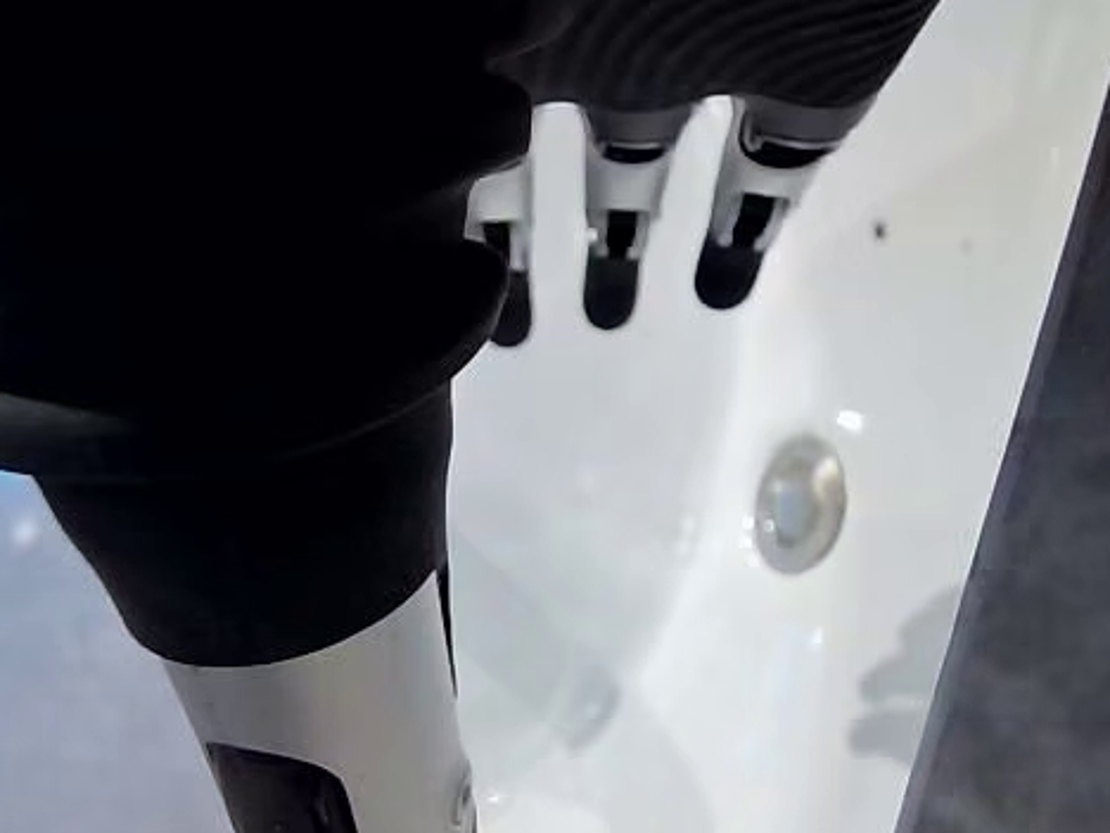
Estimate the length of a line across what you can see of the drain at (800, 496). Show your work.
Actual size ≈ 5.3 cm
Endpoints: (794, 573), (806, 436)
Apparent size = √((806 - 794)² + (573 - 436)²) = 138 px
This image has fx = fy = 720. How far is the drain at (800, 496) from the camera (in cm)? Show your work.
Distance = focal length · actual size / apparent size = 720 · 5.3 / 138 = 27.7 cm
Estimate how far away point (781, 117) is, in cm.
10.0
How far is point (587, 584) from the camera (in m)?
0.348
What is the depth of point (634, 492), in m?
0.343
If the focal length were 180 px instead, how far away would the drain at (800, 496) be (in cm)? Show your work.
Distance = focal length · actual size / apparent size = 180 · 5.3 / 138 = 6.9 cm
